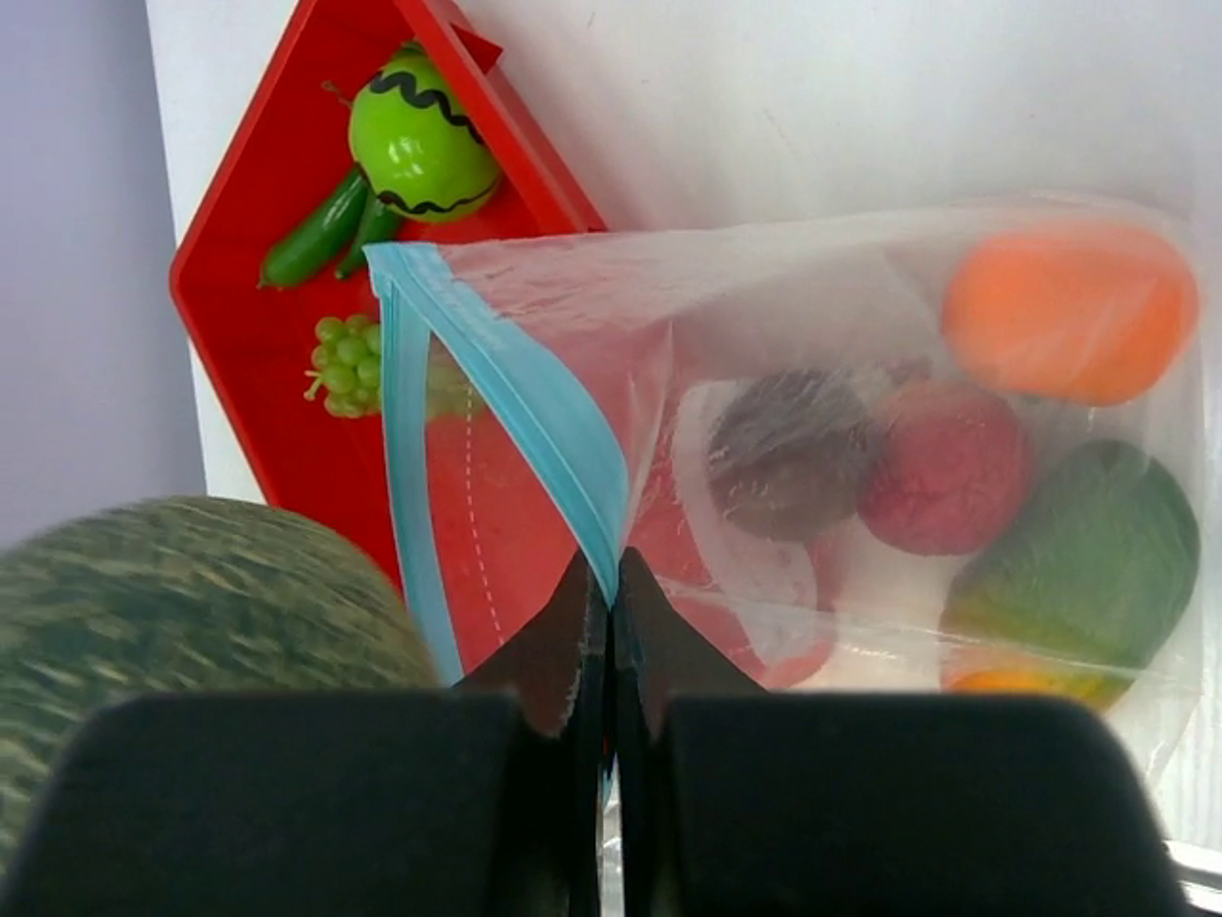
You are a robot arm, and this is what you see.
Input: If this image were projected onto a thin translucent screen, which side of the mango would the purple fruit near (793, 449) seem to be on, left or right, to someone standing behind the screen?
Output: Right.
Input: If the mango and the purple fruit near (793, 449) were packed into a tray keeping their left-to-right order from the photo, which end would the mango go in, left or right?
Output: Right.
